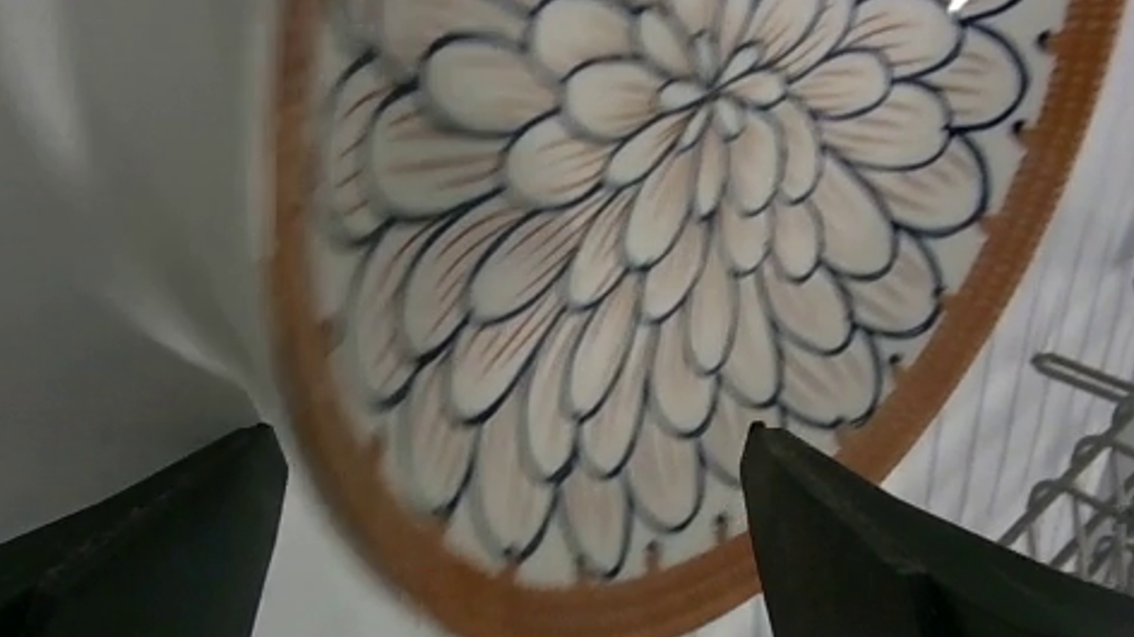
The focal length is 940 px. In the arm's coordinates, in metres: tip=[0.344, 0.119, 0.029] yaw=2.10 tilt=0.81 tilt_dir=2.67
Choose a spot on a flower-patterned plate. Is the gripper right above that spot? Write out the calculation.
Flower-patterned plate: at (693, 66)
Where the gripper would land: (451, 417)
Error right in the image ≈ 0.059 m
Error up in the image ≈ 0.050 m
Image right, in the arm's axes = (cos(yaw), sin(yaw)) = (cos(2.10), sin(2.10)) = (-0.505, 0.863)
Image up, in the arm's axes = (-sin(yaw), cos(yaw)) = (-0.863, -0.505)
Move = error right × image right + error up × image up = 0.059 × (-0.505, 0.863) + 0.050 × (-0.863, -0.505) = (-0.073, 0.026) m
Target = tip + move = (0.344, 0.119) + (-0.073, 0.026) = (0.271, 0.145) m
Distance to move = √((-0.073)² + 0.026²) = 0.077 m
Lined up (within 0.02 m)? 0.077 ≥ 0.02, so no
